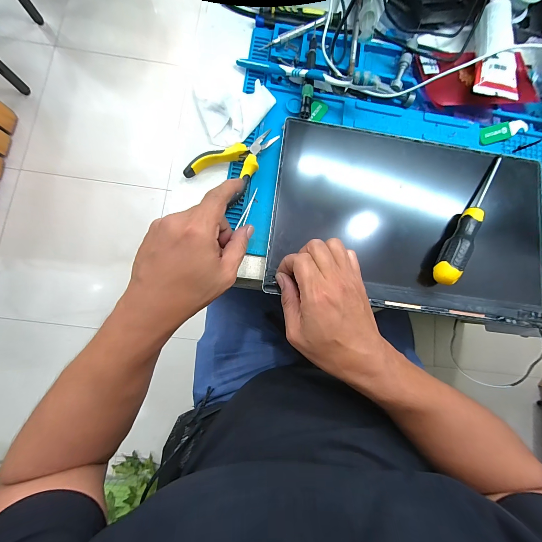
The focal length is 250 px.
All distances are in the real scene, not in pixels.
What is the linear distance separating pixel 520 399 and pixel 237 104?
1535 mm

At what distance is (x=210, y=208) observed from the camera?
22.0 centimetres

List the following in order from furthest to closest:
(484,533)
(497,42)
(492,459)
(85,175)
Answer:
(85,175) > (497,42) > (492,459) > (484,533)

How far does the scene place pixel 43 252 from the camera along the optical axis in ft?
3.475

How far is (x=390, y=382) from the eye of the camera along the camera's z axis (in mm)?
234

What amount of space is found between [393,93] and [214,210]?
30.4cm

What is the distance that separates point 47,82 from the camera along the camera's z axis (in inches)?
42.85

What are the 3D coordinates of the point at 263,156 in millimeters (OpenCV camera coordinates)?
(-10, -147, 320)

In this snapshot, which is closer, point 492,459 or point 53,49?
point 492,459

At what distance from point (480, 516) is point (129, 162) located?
61.23 inches

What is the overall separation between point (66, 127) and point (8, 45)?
1.290 feet

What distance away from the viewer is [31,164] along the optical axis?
1.049 meters

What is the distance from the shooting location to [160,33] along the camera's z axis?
1238 millimetres

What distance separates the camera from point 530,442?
104.8 centimetres

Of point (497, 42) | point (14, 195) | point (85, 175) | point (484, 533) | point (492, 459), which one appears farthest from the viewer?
point (85, 175)

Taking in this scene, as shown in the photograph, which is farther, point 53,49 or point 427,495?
point 53,49

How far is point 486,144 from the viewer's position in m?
0.345

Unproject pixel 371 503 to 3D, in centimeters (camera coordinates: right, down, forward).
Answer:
(7.8, 18.2, 19.5)

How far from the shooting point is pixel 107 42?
1.238 m

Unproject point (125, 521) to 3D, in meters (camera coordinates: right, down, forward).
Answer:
(-0.112, 0.192, 0.190)

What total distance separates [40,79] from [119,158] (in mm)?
413

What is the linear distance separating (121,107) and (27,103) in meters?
0.360

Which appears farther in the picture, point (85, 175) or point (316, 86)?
point (85, 175)
